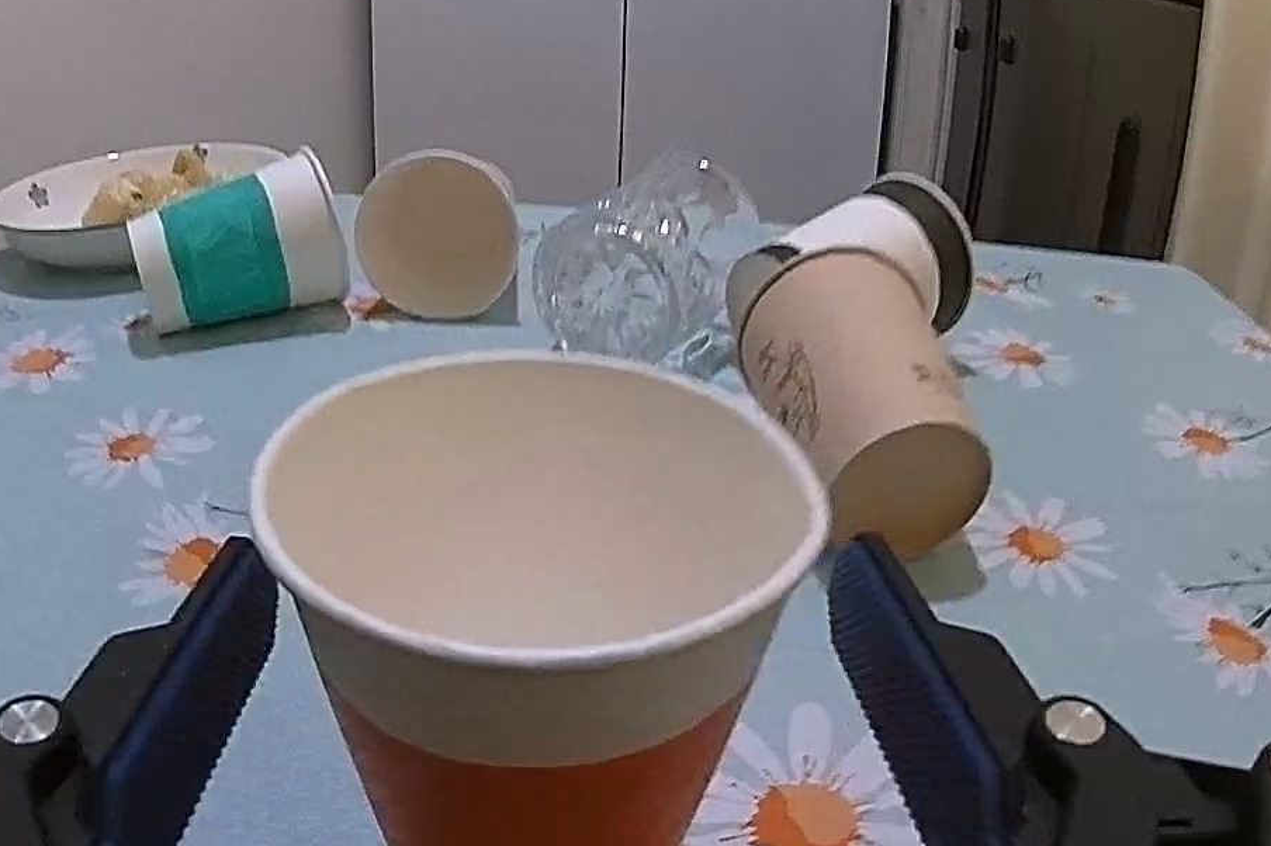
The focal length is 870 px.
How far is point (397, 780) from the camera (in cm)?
10.3
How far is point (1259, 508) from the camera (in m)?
0.237
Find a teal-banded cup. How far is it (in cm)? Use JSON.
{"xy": [241, 249], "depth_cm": 35.6}
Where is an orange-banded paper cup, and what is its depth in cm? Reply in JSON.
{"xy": [537, 565], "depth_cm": 14.3}
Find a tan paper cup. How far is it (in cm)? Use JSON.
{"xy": [841, 356], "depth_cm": 24.0}
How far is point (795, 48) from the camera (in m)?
1.519
